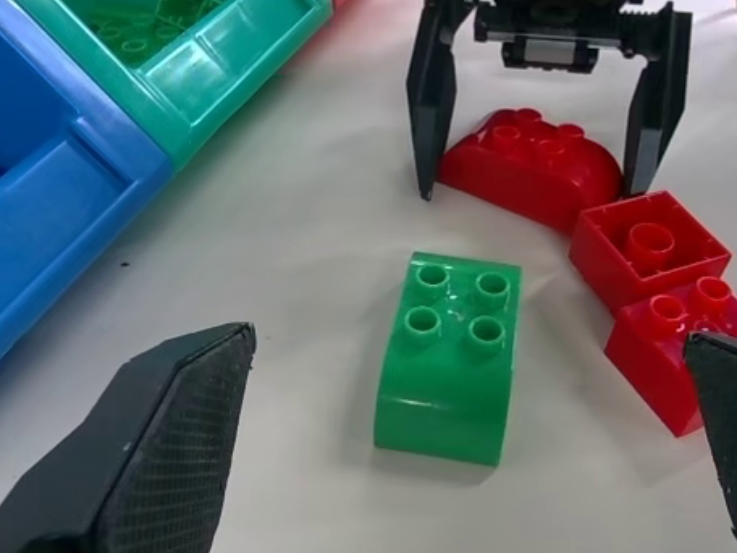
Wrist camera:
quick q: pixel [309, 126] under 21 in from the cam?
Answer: Yep
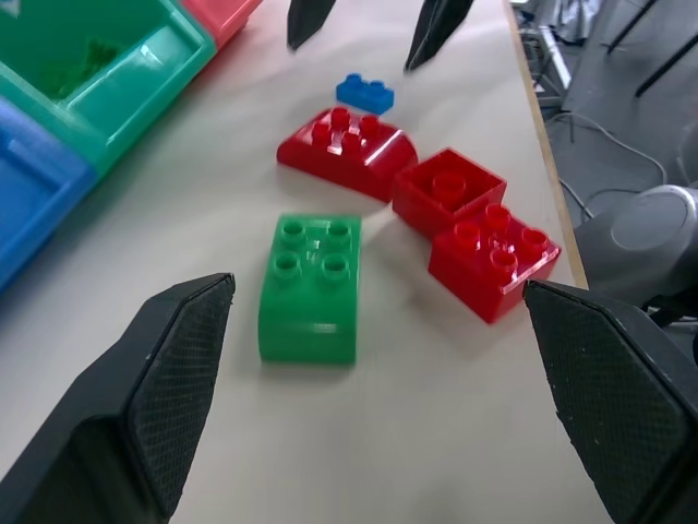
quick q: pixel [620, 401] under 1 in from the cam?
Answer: Nope
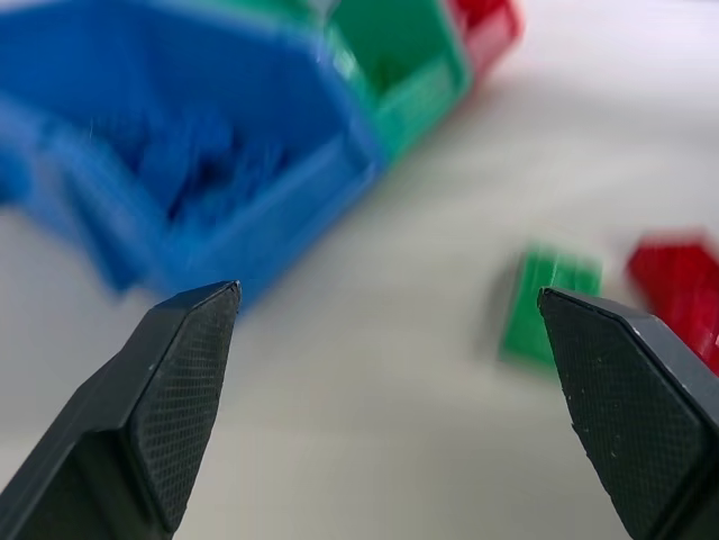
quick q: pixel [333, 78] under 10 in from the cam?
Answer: Yep
